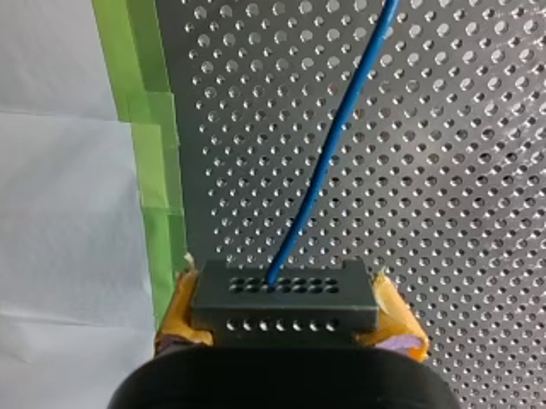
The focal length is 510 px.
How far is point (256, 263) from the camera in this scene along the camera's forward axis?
0.494 m

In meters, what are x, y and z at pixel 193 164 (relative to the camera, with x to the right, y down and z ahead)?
(-0.070, -0.035, 0.454)

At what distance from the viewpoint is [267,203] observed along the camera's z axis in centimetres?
46.5

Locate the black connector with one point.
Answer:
(284,295)

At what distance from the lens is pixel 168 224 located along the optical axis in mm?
486

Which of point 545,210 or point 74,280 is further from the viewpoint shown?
point 74,280

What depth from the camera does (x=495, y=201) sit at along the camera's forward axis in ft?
1.418

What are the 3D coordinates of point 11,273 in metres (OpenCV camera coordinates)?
(-0.285, 0.075, 0.561)

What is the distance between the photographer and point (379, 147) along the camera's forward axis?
424 millimetres

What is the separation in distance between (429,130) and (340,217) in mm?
106

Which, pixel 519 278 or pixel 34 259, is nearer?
pixel 519 278

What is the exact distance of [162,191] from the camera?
1.544 feet

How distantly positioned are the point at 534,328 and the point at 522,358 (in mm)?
39

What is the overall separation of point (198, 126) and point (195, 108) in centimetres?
1.6

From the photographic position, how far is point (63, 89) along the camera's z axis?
441 mm

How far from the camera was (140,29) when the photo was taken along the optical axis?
0.408 m

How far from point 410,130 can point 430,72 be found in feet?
0.153

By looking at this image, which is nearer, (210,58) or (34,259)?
(210,58)
